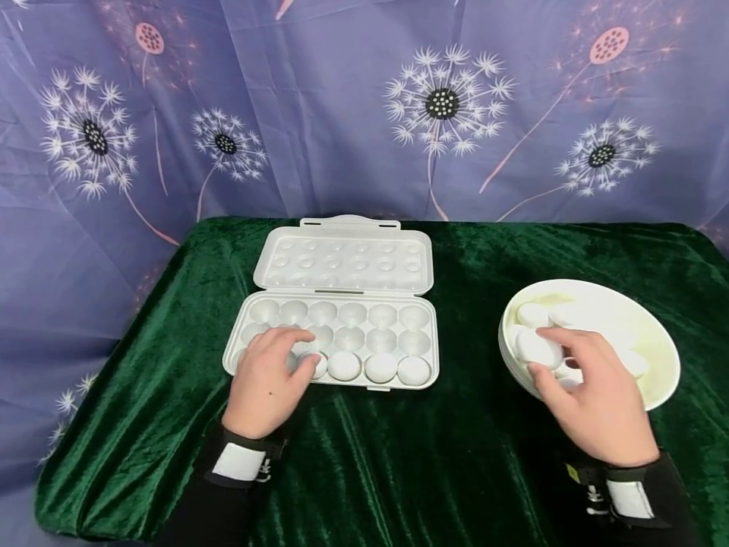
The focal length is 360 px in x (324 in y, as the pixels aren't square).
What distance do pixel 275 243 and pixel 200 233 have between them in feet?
0.60

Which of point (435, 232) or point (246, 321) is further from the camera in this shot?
point (435, 232)

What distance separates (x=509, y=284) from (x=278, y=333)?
1.321 feet

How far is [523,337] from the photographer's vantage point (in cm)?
40.7

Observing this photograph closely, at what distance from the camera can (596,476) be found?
0.35 m

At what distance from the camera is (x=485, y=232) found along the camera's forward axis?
2.325 feet

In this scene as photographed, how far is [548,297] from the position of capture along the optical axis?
540 millimetres

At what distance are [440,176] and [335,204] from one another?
207mm

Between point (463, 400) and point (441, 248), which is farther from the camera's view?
point (441, 248)

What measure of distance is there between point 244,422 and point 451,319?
0.35 meters

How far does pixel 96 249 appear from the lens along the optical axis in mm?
474

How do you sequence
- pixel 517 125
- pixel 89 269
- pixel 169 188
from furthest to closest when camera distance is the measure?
pixel 169 188 → pixel 517 125 → pixel 89 269

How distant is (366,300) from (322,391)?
0.17m

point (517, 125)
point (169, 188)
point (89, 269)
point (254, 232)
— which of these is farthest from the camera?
point (254, 232)

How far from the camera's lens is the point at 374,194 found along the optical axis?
26.79 inches

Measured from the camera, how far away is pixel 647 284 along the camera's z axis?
61.2 centimetres

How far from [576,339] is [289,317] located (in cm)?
39.1

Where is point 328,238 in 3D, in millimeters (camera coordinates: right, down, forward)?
(-69, -73, 685)

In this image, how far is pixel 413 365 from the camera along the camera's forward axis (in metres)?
0.50

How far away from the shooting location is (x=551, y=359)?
1.298ft

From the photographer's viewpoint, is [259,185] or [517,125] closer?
[517,125]

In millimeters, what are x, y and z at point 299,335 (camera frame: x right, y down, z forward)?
(-80, 85, 441)

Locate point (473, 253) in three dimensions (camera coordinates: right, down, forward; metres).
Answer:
(0.200, -0.042, 0.673)
